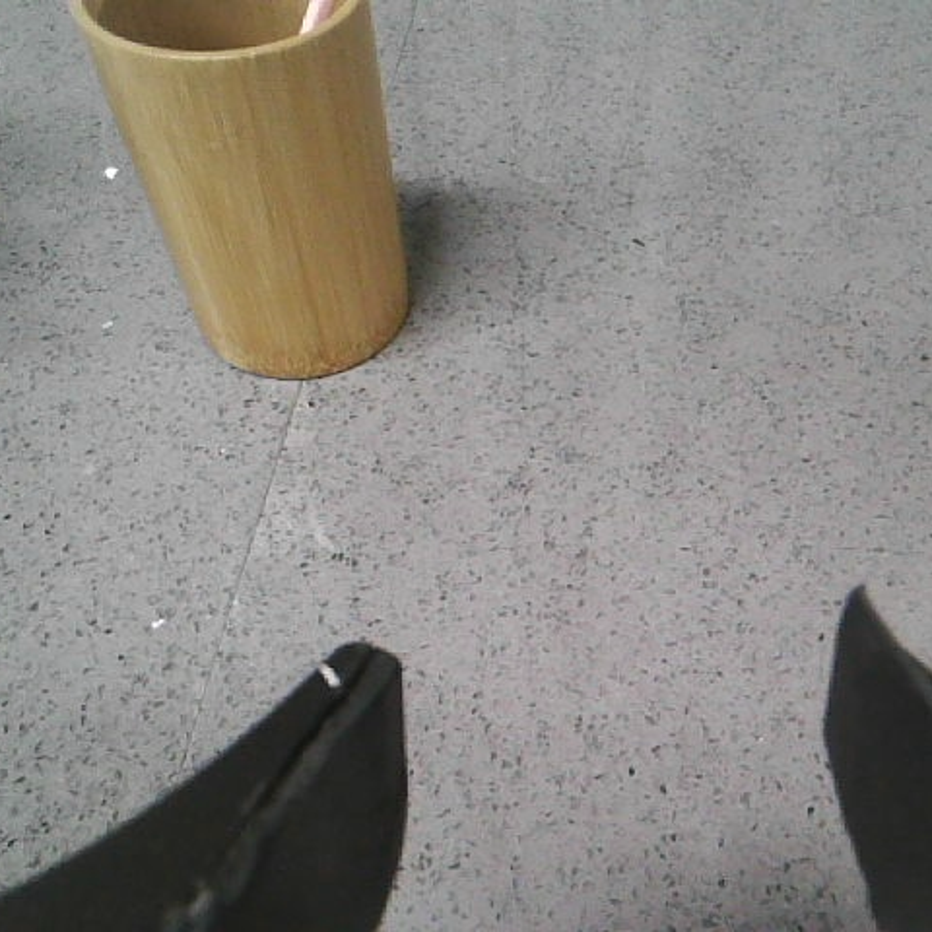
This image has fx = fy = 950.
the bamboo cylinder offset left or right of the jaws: Left by 9.9 cm
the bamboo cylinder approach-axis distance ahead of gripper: 18.4 cm
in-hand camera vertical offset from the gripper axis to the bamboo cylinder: Up by 6.1 cm
